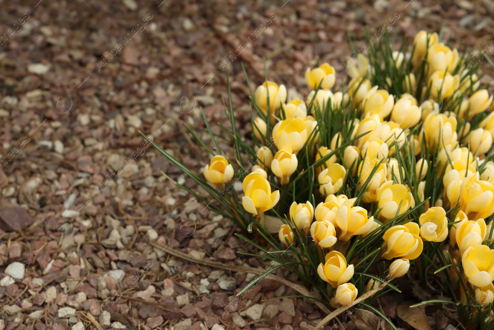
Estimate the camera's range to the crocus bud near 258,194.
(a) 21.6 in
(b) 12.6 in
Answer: (a) 21.6 in
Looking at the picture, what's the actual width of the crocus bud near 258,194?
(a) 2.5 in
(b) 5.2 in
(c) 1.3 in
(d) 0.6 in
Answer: (c) 1.3 in
